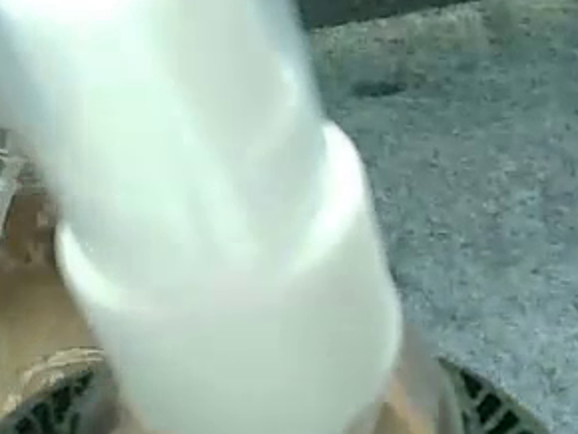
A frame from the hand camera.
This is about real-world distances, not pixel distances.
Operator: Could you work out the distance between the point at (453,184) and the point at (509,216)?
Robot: 21 mm
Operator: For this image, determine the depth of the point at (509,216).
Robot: 296 mm
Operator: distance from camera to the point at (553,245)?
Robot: 290 mm
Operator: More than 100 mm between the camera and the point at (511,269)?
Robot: yes
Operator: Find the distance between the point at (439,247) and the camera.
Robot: 284 mm
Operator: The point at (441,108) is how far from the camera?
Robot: 328 mm
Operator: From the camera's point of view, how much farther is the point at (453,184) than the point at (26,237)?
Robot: 137 mm
